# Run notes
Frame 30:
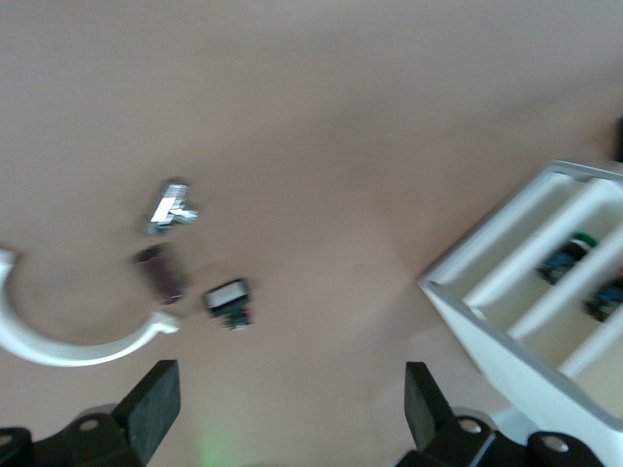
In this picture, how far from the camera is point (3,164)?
The image puts point (3,164) at a depth of 33.8 cm.
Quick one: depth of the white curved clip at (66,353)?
From the lens, the white curved clip at (66,353) is about 41.5 cm away.
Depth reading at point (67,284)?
Point (67,284) is at a depth of 39.8 cm.
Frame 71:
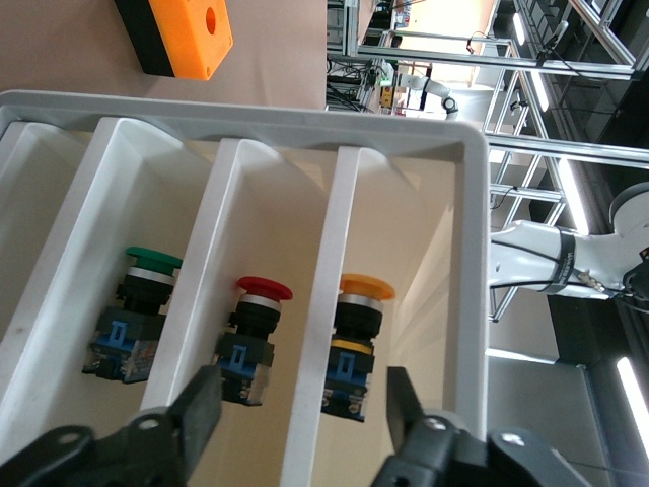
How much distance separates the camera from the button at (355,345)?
Seen from the camera, the button at (355,345) lies at a depth of 21.3 cm.
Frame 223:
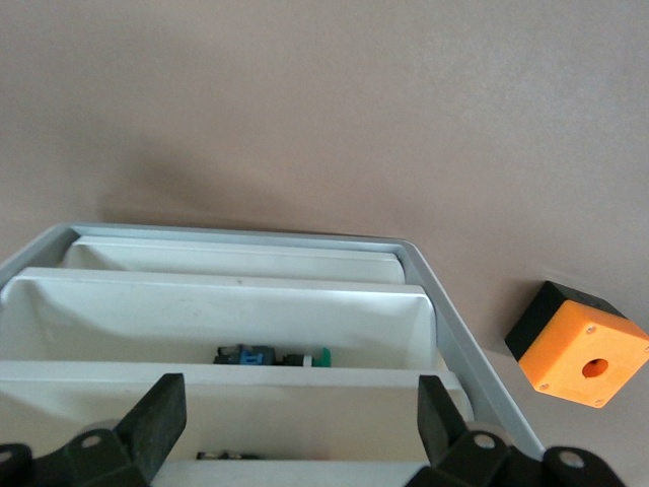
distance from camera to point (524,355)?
From where the picture was taken, point (524,355) is about 35.9 cm away.
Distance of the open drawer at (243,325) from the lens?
From the viewpoint of this photo, the open drawer at (243,325) is 26.3 cm away.
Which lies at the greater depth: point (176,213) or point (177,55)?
Comparing point (177,55) and point (176,213), the more distant object is point (176,213).
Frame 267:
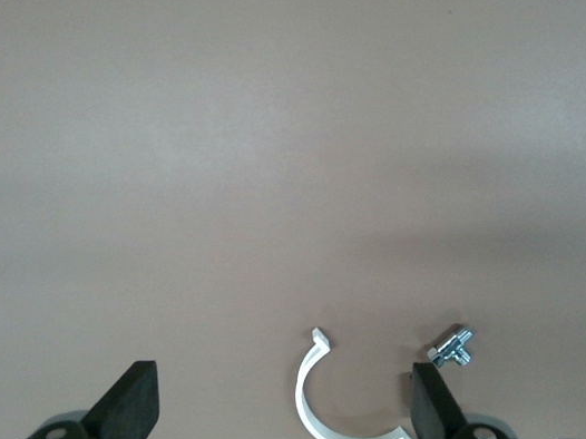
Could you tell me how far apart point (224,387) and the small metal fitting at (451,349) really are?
The actual distance between point (224,387) and the small metal fitting at (451,349) is close to 29.7 cm.
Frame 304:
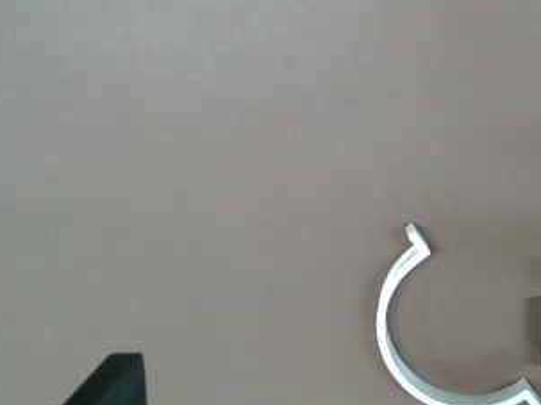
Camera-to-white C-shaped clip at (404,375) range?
The distance from the camera to the white C-shaped clip at (404,375) is 61.4 cm.
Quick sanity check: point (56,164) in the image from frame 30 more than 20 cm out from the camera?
yep
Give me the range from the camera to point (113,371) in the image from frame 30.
Point (113,371) in the image from frame 30 sits 45.8 cm from the camera.
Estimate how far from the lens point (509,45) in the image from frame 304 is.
Point (509,45) in the image from frame 304 lies at roughly 55.8 cm from the camera.
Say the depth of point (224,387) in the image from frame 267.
The depth of point (224,387) in the image from frame 267 is 57.3 cm.
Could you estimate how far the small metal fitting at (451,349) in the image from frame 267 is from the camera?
Seen from the camera, the small metal fitting at (451,349) in the image from frame 267 lies at a depth of 51.5 cm.
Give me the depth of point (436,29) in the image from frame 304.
The estimated depth of point (436,29) in the image from frame 304 from the camera is 56.9 cm.
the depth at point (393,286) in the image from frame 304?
Looking through the camera, point (393,286) in the image from frame 304 is about 60.2 cm away.
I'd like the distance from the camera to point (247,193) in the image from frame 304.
Point (247,193) in the image from frame 304 has a depth from the camera of 63.2 cm.
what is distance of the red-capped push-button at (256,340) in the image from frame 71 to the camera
From the lens, the red-capped push-button at (256,340) in the image from frame 71 is about 24.6 cm away.
